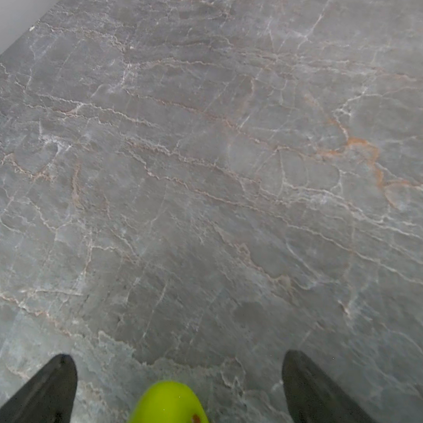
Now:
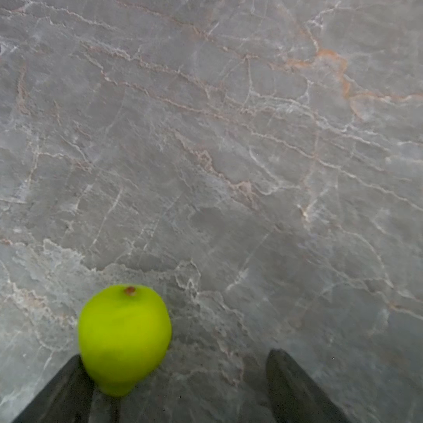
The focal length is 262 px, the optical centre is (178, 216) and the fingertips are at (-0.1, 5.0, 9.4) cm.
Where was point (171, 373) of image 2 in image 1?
out of view
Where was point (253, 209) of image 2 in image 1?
[294, 305]
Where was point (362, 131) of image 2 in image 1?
[399, 221]
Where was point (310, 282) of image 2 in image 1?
[356, 385]
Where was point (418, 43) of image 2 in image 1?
out of view
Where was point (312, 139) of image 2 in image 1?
[349, 231]
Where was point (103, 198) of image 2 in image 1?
[151, 291]
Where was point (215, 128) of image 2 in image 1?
[251, 221]
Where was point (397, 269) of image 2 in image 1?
out of view
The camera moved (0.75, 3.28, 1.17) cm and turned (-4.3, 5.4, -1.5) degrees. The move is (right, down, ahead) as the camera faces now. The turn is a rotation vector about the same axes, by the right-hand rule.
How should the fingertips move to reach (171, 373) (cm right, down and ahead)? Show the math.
In image 1: out of view, so can't triangulate
Depth ≈ 9.9 cm
Right of the camera ≈ -0.3 cm
Down from the camera ≈ 5.6 cm
Offset = (right, down, depth) - fingertips = (-0.3, 5.6, 9.9) - (-0.1, 5.0, 9.4) = (-0.2, 0.6, 0.5) cm
Between the fingers? yes
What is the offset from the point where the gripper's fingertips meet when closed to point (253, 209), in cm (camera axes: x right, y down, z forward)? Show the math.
In image 1: (294, 305)
Lens distortion: small
With the camera's turn undone = (294, 305) rotated by (4.3, -5.4, 1.5) degrees = (261, 283)
Parallax in y = 283 - 209 = 74 px
Pixels from centre = 283 - 216 = 67 px
Depth = (focal length * move down - pixels from centre * move ahead) / parallax = (262 * 3.28 - 67 * 1.17) / 74 = (859.36 - 78.39) / 74 = 780.97 / 74 = 10.6 cm
Right of the camera = (x - centre x) * depth / focal length = (253 - 178) * 10.6 / 262 = 3.0 cm
Down from the camera = (y - centre y) * depth / focal length = (209 - 216) * 10.6 / 262 = -0.3 cm
Offset = (right, down, depth) - fingertips = (3.0, -0.3, 10.6) - (-0.1, 5.0, 9.4) = (3.1, -5.3, 1.2) cm
Between the fingers? no
